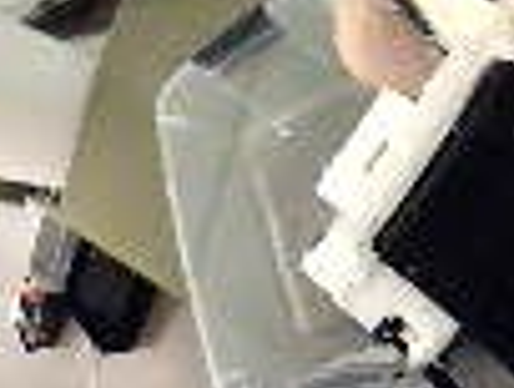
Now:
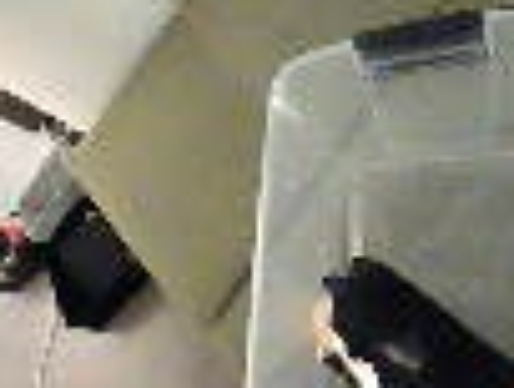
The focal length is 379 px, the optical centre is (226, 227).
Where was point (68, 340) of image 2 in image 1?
[108, 370]
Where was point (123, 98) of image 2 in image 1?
[80, 148]
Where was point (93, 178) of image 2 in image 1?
[82, 222]
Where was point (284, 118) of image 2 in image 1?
[172, 127]
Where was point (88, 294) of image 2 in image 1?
[112, 323]
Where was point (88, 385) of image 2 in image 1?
out of view
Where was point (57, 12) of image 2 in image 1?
[6, 99]
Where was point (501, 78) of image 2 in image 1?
[306, 38]
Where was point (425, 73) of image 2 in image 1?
[253, 58]
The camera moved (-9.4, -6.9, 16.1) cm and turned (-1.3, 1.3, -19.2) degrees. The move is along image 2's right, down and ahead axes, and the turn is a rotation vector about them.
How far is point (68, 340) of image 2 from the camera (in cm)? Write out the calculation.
In image 1: (108, 370)
Lens distortion: too large to triangulate
Depth ≈ 143.2 cm
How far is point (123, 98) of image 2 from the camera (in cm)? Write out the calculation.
In image 1: (80, 148)
Lens distortion: too large to triangulate
Depth ≈ 85.2 cm
